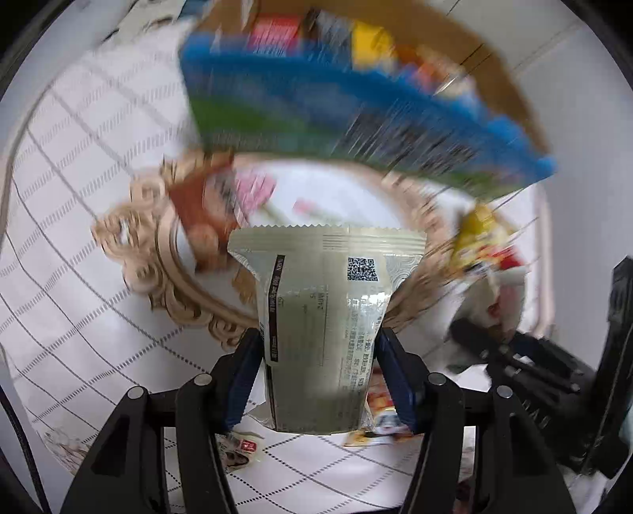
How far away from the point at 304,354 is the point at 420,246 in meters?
0.071

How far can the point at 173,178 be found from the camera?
0.178 metres

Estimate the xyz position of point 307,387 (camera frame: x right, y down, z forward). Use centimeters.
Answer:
(-0.5, 5.1, 9.4)

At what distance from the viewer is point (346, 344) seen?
0.092 metres

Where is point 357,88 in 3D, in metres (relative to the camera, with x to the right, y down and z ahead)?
(0.019, -0.090, 0.097)

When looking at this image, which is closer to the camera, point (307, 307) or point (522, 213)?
point (307, 307)

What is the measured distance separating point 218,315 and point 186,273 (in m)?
0.048

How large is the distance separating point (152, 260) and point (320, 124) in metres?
0.178

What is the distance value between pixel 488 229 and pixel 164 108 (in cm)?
36.1

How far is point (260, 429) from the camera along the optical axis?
20.9cm

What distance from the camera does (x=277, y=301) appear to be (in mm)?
87

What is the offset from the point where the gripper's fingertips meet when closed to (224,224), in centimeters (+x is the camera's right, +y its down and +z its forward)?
(-7.9, -7.1, 6.2)

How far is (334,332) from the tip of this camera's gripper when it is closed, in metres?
0.042

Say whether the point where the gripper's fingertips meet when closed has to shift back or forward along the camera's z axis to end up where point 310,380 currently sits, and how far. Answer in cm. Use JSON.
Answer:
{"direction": "back", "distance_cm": 3.7}

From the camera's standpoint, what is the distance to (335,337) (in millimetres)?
91

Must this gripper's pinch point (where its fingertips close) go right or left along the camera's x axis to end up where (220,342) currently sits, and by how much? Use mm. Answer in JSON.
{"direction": "left", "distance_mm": 91}

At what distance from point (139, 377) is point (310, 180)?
0.853 feet

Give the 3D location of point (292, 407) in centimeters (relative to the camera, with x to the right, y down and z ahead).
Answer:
(-1.2, 6.4, 9.8)

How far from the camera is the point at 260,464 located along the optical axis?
199 mm

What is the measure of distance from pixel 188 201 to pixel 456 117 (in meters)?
0.211

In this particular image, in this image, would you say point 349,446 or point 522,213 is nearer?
point 349,446

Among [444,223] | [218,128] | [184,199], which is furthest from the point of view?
[444,223]

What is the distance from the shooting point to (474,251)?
0.225m

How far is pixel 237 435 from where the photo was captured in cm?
20.0

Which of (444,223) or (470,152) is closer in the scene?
(470,152)

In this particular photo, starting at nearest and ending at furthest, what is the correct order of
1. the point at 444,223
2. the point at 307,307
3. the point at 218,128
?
the point at 307,307, the point at 218,128, the point at 444,223

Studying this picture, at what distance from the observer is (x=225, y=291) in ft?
0.661
